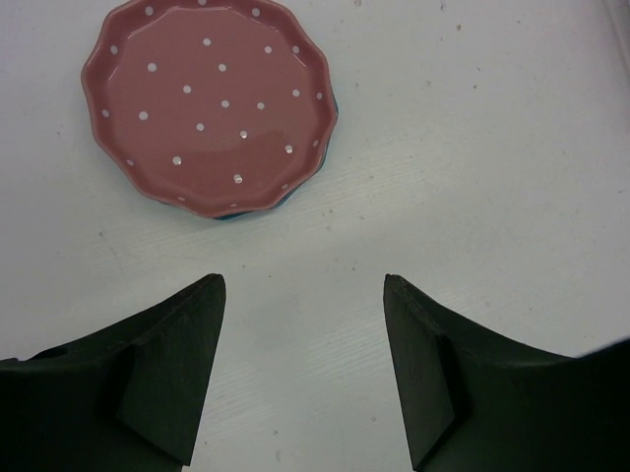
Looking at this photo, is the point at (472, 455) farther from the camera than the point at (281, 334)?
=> no
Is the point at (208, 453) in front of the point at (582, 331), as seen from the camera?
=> yes
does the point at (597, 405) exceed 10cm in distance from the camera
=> no
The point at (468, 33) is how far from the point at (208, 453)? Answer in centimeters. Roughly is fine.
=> My estimate is 47cm.
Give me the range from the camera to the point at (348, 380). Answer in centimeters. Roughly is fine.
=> It's about 36cm away.
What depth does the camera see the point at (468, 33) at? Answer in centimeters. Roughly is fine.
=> 39cm or so.
